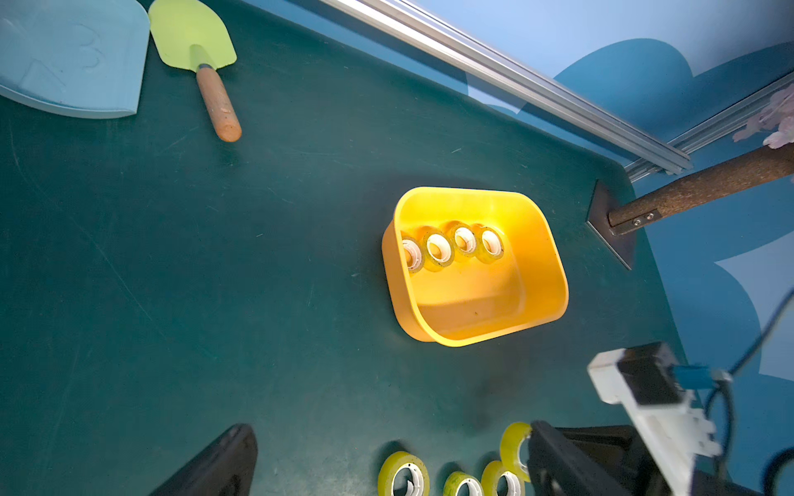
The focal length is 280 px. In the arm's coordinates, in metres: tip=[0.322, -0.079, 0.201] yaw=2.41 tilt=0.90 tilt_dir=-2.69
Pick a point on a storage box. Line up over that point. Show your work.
Storage box: pixel (546, 279)
Where the gripper would land: (305, 389)
Gap right in the picture ≈ 0.300 m
Gap up in the picture ≈ 0.122 m
Picture right, in the arm's axes = (cos(yaw), sin(yaw)) = (cos(2.41), sin(2.41)) = (-0.744, 0.668)
Picture up, in the arm's axes = (-sin(yaw), cos(yaw)) = (-0.668, -0.744)
Move = gap right × picture right + gap up × picture up = 0.300 × (-0.744, 0.668) + 0.122 × (-0.668, -0.744) = (-0.305, 0.110) m
New position = tip + move = (0.322, -0.079) + (-0.305, 0.110) = (0.017, 0.031) m
Length of the move = √((-0.305)² + 0.110²) = 0.324 m
Lined up already (within 0.02 m)? 0.324 ≥ 0.02, so no
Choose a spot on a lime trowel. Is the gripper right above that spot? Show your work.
Lime trowel: pixel (189, 38)
Where the gripper would land: (305, 389)
Gap right in the picture ≈ -0.151 m
Gap up in the picture ≈ 0.324 m
Picture right, in the arm's axes = (cos(yaw), sin(yaw)) = (cos(2.41), sin(2.41)) = (-0.744, 0.668)
Picture up, in the arm's axes = (-sin(yaw), cos(yaw)) = (-0.668, -0.744)
Move = gap right × picture right + gap up × picture up = -0.151 × (-0.744, 0.668) + 0.324 × (-0.668, -0.744) = (-0.104, -0.342) m
New position = tip + move = (0.322, -0.079) + (-0.104, -0.342) = (0.218, -0.421) m
Length of the move = √((-0.104)² + (-0.342)²) = 0.357 m
Lined up (within 0.02 m)? 0.357 ≥ 0.02, so no
